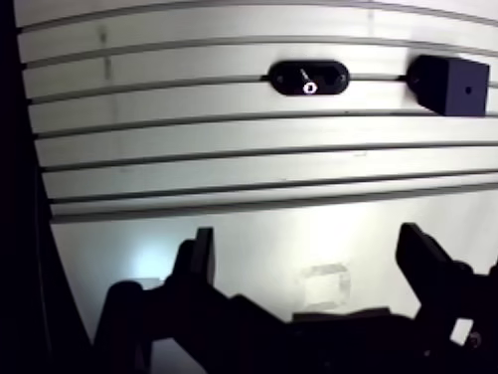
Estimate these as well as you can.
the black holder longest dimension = 11.6 cm
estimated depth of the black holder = 46.1 cm
